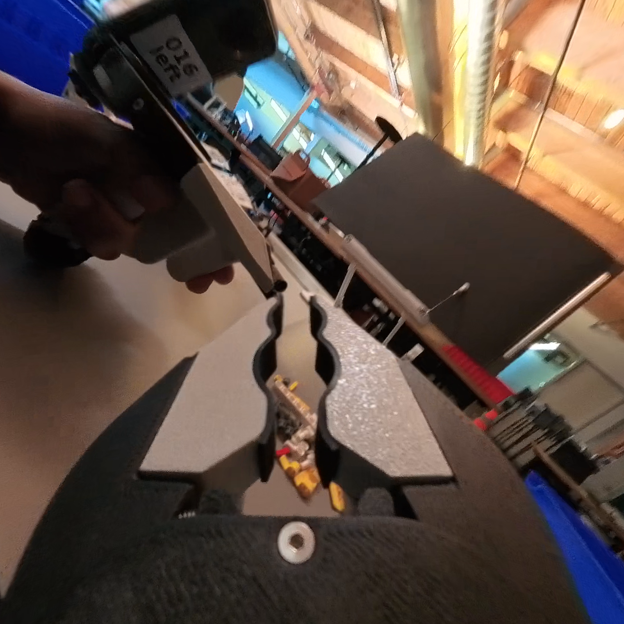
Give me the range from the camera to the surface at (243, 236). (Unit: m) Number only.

0.149

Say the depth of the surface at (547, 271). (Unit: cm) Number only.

53.3

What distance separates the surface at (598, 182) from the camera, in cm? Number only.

370.4

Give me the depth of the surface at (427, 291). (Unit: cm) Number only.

54.4

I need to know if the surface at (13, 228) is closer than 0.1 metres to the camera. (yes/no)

no

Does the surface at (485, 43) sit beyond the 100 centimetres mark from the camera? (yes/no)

yes

